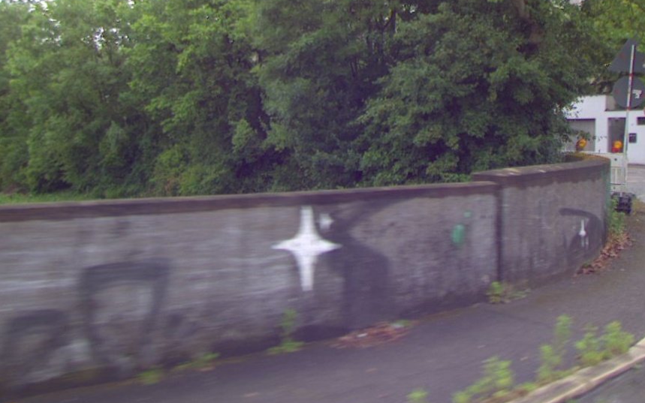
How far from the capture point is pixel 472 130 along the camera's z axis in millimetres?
15114

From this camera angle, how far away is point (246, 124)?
28031mm

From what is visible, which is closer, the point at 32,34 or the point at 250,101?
the point at 250,101

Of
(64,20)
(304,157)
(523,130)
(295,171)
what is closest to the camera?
(523,130)

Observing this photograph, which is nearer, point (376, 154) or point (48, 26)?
point (376, 154)

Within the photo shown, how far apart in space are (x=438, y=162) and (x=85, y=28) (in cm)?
2459

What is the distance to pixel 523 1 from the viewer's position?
1507 centimetres

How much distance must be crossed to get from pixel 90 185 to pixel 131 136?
5824 millimetres

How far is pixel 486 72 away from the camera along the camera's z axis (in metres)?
14.8

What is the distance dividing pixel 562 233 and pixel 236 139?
59.1 feet

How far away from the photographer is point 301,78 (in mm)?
19839

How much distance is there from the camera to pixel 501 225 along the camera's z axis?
6.64 meters

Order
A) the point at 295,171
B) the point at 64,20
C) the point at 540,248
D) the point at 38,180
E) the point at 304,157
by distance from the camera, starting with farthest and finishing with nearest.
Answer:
the point at 38,180 > the point at 64,20 > the point at 295,171 > the point at 304,157 > the point at 540,248

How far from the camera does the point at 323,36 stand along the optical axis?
17.9 m

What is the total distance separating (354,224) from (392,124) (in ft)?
44.0

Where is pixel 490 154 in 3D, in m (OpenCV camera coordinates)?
(3.34, -0.92, 14.92)

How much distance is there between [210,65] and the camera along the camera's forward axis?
27882mm

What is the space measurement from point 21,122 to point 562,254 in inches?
2054

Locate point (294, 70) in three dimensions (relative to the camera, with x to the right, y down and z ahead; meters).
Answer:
(-0.82, -3.65, 21.22)

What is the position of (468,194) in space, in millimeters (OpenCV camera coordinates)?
(1218, -59, 6282)

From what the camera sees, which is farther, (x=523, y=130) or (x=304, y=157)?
(x=304, y=157)

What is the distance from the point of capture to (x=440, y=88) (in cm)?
1513

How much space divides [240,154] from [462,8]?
1286 cm
